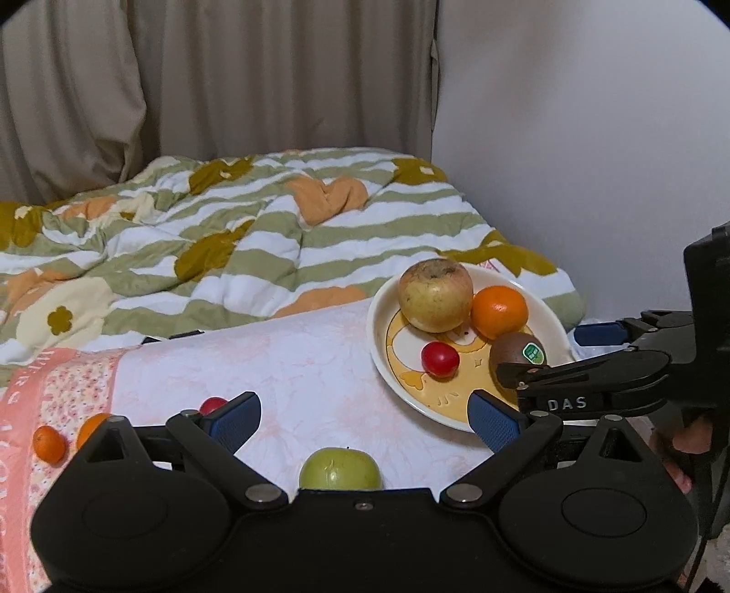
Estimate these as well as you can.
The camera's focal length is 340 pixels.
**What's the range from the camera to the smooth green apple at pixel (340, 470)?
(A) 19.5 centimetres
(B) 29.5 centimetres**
A

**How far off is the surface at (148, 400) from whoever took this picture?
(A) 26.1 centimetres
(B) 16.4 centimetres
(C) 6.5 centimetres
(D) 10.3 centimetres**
A

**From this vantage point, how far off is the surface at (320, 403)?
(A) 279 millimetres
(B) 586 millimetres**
A

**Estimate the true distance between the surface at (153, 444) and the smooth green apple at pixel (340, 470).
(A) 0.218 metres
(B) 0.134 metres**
B

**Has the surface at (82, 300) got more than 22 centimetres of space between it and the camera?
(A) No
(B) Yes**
B

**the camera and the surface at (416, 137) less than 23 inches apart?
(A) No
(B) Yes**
A

